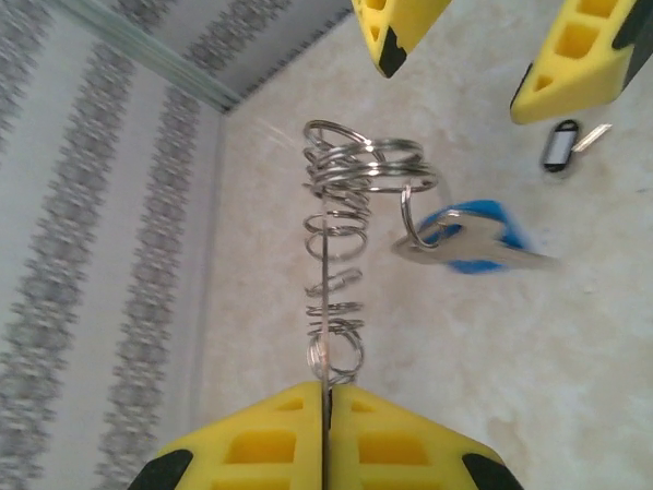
How far is the point at (234, 371) away from the point at (35, 184)? Report lengths in m. Number only.

0.370

Is the point at (35, 184) nearer the camera than the point at (313, 426), or is it the reverse?

point at (313, 426)

Could you estimate how far the point at (402, 354) is from the camera? Report lengths in m. Number only.

0.401

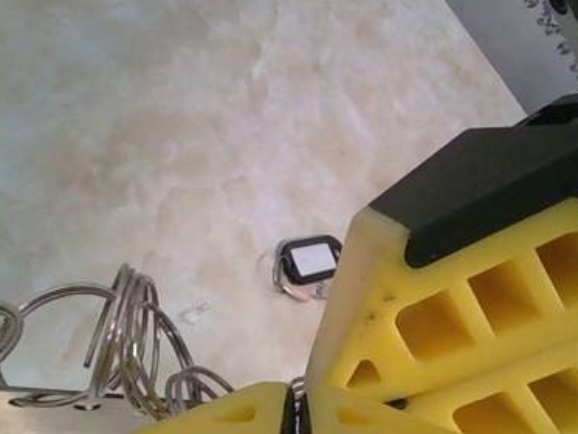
How far is the point at (552, 258) away from the point at (197, 329)? Report lengths in m. Number only.

0.179

Is the point at (538, 402) nearer the camera than the point at (335, 6), or is it the reverse?

point at (538, 402)

Could you estimate how far the point at (44, 141) is from the camera? Report lengths in m. Number only.

0.235

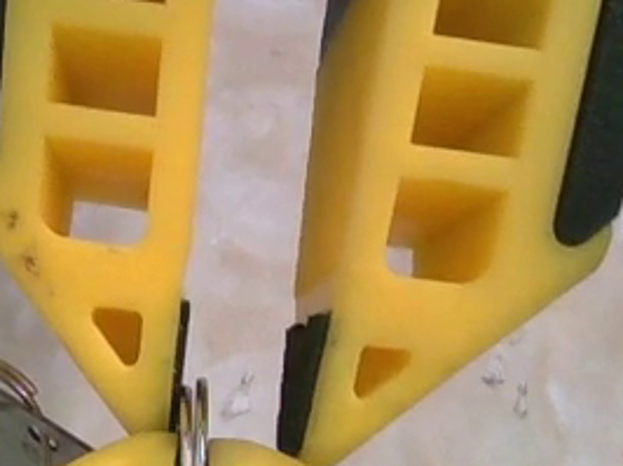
How far is the point at (174, 122) away from the point at (57, 158)? Report lengths in m. Number only.

0.014

Is the point at (577, 153) nearer the camera than the point at (610, 441), or is it the reverse?

point at (577, 153)

Could you estimate how far the point at (598, 408) is from the camera? Report lengths in m. Number only.

0.266

